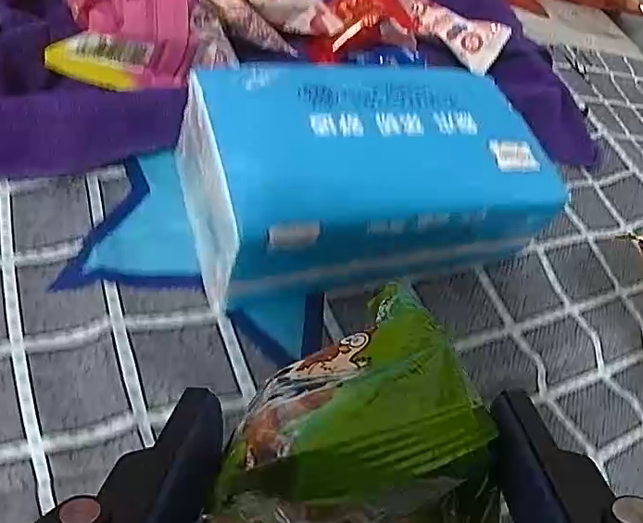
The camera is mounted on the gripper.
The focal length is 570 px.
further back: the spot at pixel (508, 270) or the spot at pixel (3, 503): The spot at pixel (508, 270).
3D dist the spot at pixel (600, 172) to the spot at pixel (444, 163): 8 in.
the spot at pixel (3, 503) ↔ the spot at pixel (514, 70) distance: 14 in.
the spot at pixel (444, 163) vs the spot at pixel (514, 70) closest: The spot at pixel (444, 163).
